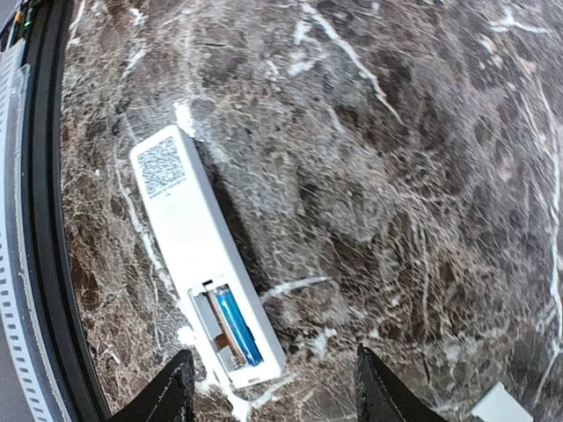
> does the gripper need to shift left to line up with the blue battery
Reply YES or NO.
YES
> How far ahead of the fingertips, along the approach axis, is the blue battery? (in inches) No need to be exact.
~2 inches
